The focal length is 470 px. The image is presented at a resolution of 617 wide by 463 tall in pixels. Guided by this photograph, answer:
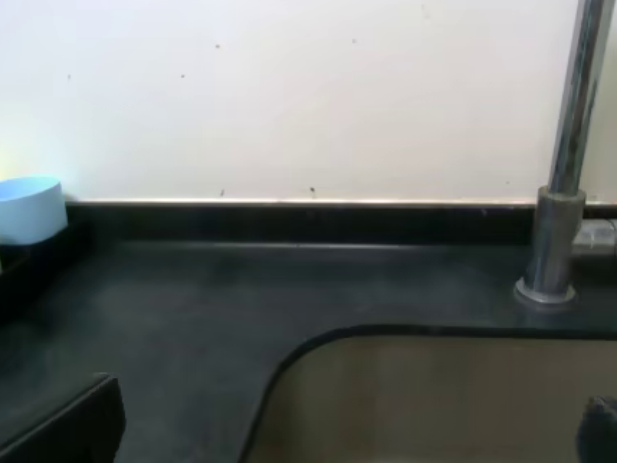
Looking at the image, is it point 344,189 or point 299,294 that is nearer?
point 299,294

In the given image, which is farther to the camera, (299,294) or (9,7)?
(9,7)

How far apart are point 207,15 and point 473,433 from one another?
446 mm

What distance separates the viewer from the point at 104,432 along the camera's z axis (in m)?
0.090

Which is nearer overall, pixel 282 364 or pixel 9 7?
pixel 282 364

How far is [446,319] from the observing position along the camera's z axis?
0.379 m

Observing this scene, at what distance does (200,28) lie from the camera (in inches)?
18.29

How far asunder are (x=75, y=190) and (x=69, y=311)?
0.573 feet

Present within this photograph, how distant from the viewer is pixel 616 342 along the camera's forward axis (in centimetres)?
34.7

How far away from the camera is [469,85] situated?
0.440m

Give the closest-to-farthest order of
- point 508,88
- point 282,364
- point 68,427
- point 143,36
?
1. point 68,427
2. point 282,364
3. point 508,88
4. point 143,36

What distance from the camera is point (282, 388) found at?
339mm

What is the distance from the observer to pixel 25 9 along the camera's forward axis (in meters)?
0.488

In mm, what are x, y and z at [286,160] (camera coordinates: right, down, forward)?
(-21, -75, 503)

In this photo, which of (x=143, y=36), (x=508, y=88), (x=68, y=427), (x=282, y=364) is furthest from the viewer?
(x=143, y=36)

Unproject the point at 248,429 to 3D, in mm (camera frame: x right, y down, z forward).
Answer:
(-37, 124, 295)

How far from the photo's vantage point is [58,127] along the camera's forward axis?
21.04 inches

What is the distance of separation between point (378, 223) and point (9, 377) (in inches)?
13.57

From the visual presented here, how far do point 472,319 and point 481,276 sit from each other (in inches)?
2.80

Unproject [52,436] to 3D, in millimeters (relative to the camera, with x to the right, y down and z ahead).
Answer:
(-39, 31, 75)

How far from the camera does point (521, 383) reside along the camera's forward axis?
36.2cm

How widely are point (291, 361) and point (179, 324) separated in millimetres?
118

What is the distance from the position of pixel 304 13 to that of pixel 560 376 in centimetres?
38.7
